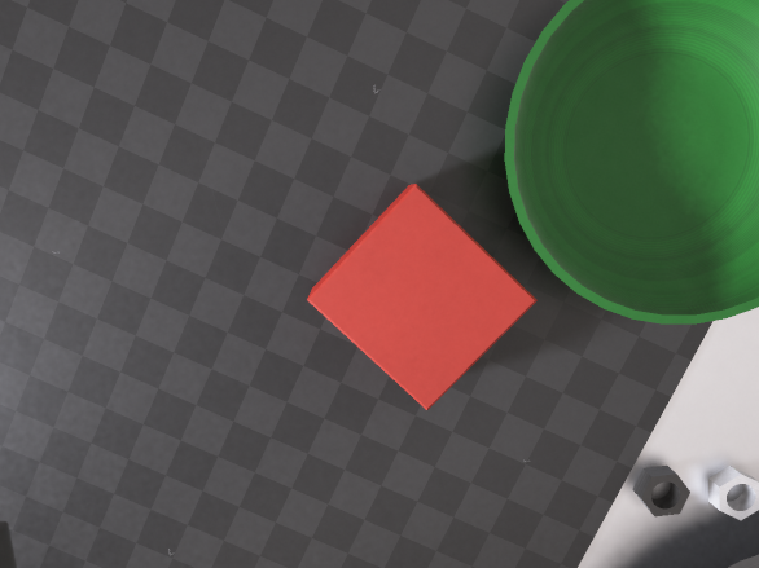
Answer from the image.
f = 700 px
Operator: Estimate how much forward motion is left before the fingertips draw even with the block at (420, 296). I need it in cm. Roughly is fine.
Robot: 14
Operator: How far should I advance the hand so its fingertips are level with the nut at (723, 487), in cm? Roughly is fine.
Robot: 15
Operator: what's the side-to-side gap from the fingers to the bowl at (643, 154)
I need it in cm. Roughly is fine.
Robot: right by 10
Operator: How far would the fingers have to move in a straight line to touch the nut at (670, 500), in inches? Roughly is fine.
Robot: 8
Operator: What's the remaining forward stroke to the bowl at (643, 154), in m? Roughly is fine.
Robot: 0.17
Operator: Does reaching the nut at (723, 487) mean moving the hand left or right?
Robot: right
